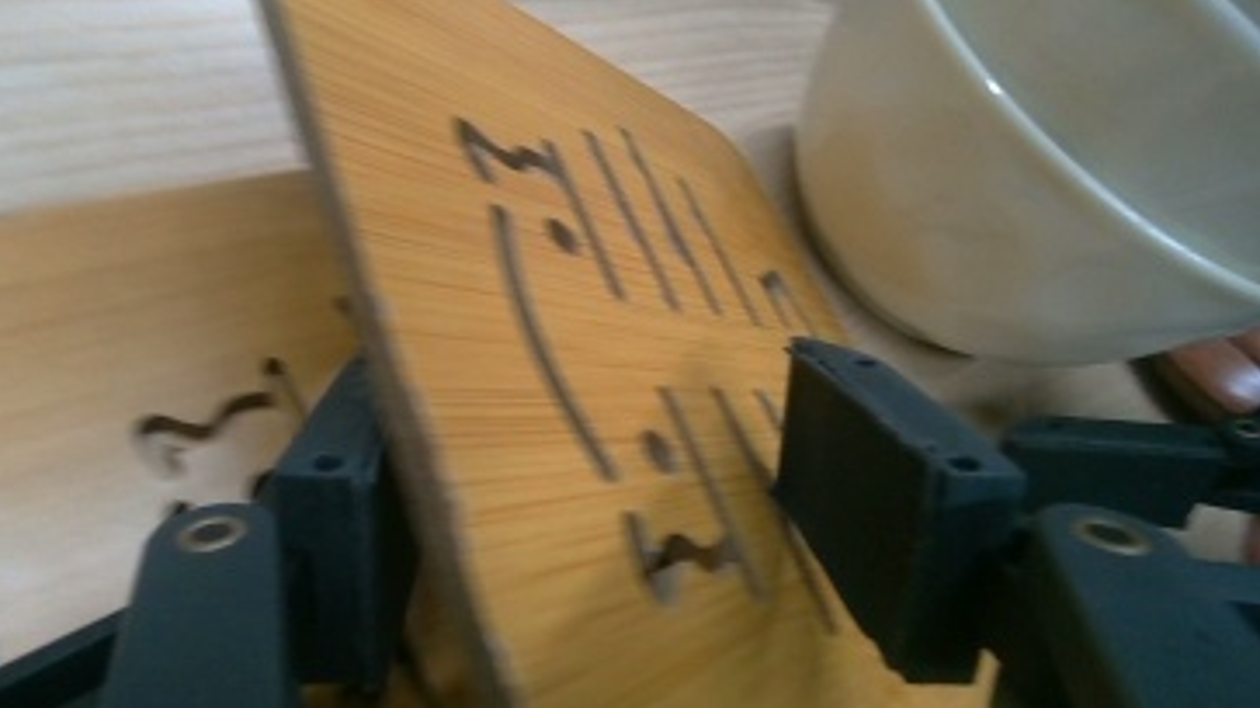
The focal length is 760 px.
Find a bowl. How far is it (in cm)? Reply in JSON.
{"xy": [980, 241], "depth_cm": 15.0}
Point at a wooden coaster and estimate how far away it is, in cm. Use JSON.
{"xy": [584, 293], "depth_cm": 9.5}
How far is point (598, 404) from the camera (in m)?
0.086
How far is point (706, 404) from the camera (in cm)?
10.3
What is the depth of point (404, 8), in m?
0.097
